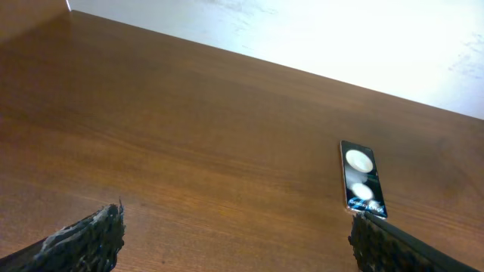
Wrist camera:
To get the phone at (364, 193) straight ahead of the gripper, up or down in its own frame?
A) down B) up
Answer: A
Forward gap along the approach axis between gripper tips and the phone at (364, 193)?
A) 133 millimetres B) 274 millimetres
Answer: B
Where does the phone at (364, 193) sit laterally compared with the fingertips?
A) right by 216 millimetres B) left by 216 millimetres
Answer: A
